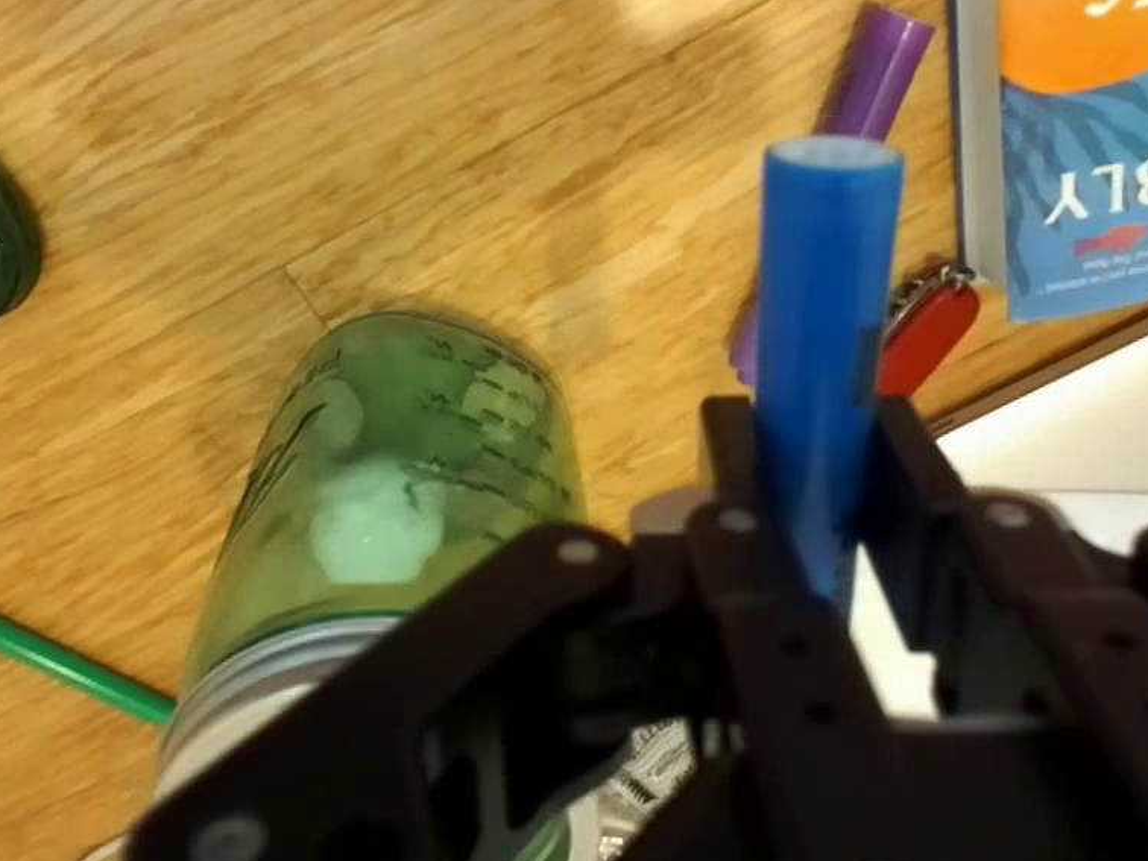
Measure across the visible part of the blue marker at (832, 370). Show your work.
True size ~ 1.6 cm
Opposite edges: (758, 362), (875, 375)
Size in the image = sqrt((875 - 758)**2 + (375 - 362)**2) = 118 px
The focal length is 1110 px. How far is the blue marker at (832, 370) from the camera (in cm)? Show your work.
Distance from the camera = focal length * true size / size in the image = 1110 * 1.6 / 118 = 15.1 cm
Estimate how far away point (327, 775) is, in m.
0.088
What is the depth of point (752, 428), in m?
0.154
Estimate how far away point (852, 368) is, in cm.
14.9
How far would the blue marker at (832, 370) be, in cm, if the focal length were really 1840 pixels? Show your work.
Distance from the camera = focal length * true size / size in the image = 1840 * 1.6 / 118 = 24.9 cm
